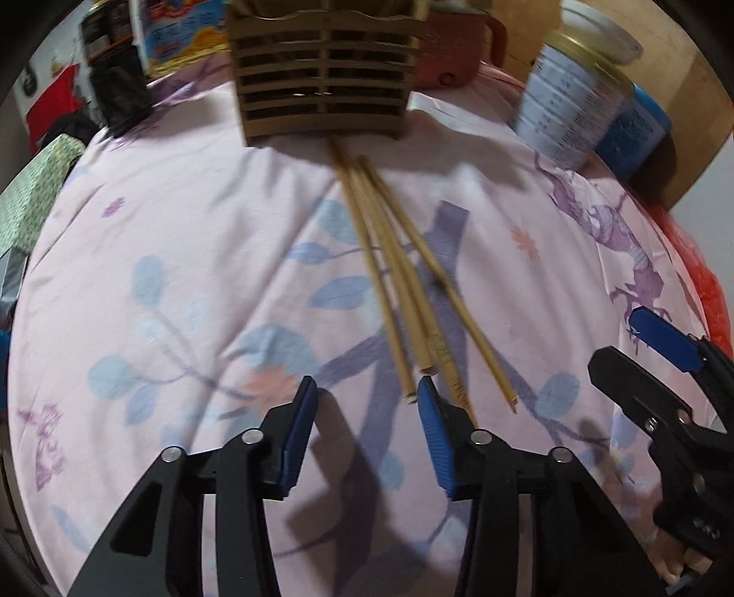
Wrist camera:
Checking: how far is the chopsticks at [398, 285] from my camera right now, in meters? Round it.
Its depth is about 0.16 m.
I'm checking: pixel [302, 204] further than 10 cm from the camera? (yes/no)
Yes.
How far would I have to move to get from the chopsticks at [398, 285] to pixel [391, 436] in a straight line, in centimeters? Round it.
I get 8 cm.
